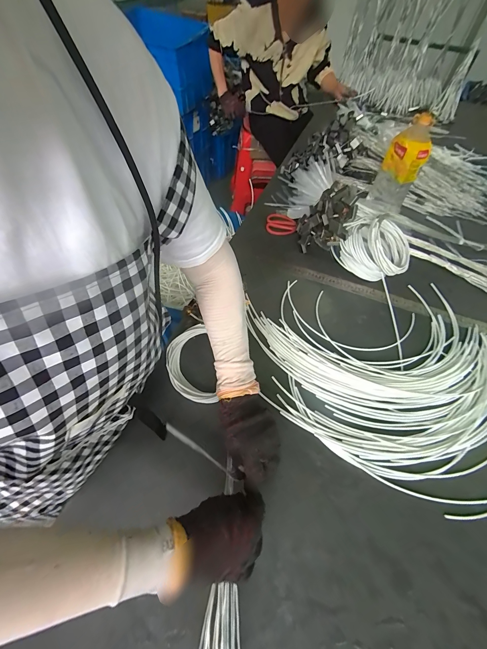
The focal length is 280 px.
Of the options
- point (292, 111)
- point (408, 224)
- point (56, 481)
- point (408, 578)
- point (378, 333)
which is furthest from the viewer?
point (292, 111)

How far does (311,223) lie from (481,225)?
2.504 ft

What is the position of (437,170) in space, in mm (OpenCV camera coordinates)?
(802, -635, 1162)

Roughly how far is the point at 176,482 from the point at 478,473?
55.7 cm

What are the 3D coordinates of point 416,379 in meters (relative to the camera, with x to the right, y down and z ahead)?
(0.377, 0.119, 0.613)

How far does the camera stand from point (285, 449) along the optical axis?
1.691 feet

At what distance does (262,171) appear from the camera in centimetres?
171.6

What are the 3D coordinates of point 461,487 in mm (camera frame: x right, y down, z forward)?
(390, 292, 505)

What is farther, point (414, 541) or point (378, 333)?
point (378, 333)

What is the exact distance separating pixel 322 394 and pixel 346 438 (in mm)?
92

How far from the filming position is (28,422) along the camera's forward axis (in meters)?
0.192

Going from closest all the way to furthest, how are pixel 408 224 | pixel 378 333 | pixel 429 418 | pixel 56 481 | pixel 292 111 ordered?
pixel 56 481, pixel 429 418, pixel 378 333, pixel 408 224, pixel 292 111

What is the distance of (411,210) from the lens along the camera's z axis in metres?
1.060

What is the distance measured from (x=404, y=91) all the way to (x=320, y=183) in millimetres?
1186

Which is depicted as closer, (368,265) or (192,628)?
(192,628)

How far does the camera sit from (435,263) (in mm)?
838

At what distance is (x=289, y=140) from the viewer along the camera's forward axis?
1554 millimetres

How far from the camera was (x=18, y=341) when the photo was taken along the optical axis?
0.559ft

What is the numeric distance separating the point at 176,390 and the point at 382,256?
1.993ft

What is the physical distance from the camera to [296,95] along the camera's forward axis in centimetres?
146.7

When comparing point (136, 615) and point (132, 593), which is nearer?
point (132, 593)

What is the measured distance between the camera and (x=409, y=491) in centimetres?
49.4

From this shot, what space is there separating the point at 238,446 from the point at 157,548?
0.499 feet
